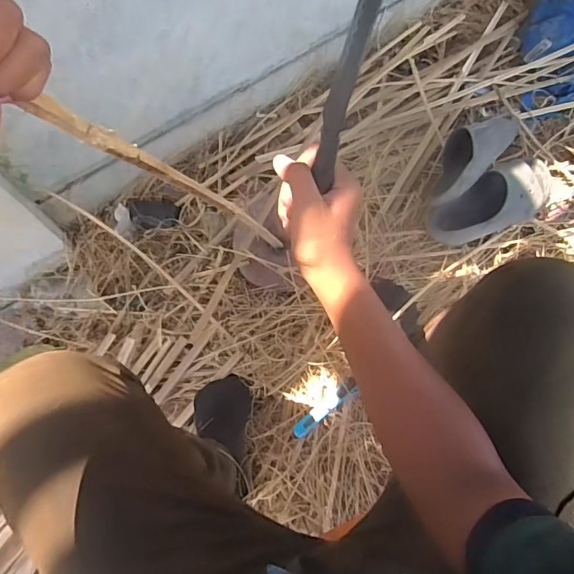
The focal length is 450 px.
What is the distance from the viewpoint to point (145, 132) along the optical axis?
3.138 ft

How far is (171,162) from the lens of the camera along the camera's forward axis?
105.9 centimetres

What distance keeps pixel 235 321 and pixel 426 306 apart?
1.219ft

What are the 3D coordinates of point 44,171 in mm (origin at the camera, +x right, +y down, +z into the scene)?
(-438, -216, 883)

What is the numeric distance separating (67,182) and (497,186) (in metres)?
0.83

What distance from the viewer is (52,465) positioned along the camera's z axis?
39.9 cm

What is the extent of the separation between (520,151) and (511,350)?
74.3cm

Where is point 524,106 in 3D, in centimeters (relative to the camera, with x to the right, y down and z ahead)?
(58.6, -44.4, 103.2)

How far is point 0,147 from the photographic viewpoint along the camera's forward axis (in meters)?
0.82

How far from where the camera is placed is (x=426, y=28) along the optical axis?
3.603ft

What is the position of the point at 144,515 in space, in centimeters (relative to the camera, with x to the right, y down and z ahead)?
(-11.7, 19.3, 41.1)

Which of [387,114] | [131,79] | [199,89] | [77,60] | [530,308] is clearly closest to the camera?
[530,308]

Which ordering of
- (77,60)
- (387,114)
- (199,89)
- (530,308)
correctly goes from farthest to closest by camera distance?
(387,114) > (199,89) > (77,60) > (530,308)

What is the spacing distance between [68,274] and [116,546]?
679mm

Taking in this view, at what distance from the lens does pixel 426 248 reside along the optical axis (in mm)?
907

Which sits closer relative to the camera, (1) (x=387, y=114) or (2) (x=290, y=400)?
(2) (x=290, y=400)

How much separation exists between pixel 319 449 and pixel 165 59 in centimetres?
75.1

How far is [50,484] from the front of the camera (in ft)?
1.31

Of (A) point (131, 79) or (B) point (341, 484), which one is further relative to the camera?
(A) point (131, 79)

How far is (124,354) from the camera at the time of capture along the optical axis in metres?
0.86

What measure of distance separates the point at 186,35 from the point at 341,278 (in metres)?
0.66

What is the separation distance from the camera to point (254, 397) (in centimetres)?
83.9

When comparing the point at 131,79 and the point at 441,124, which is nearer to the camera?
the point at 131,79
